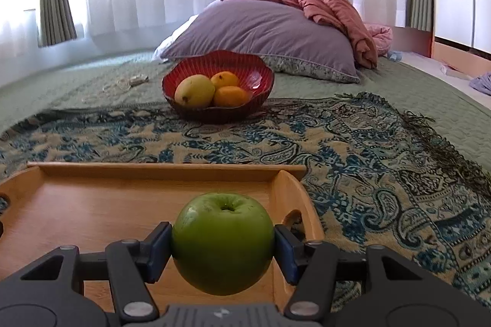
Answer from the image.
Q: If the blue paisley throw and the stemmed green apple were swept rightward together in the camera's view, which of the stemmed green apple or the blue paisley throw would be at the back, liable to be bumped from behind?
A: the stemmed green apple
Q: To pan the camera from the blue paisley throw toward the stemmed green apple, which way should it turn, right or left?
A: left
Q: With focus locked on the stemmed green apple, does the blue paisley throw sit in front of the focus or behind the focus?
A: behind the focus
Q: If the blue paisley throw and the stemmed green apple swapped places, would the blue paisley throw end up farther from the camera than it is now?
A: no
